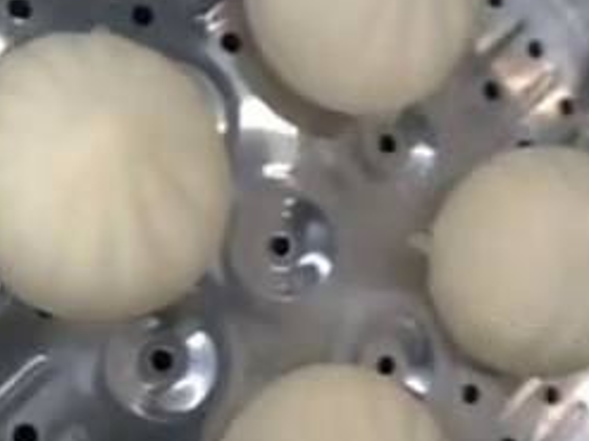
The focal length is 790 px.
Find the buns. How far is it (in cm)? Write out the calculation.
Location: (87, 172)
Edges: (43, 36), (136, 316)
Apparent span = √((136 − 43)² + (316 − 36)²) = 295 px
True span ≈ 7.3 cm
Distance from the camera = focal length × true span ÷ apparent span = 790 × 7.3 ÷ 295 = 19.5 cm
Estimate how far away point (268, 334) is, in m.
0.245
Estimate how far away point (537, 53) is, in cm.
27.7
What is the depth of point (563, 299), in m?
0.230
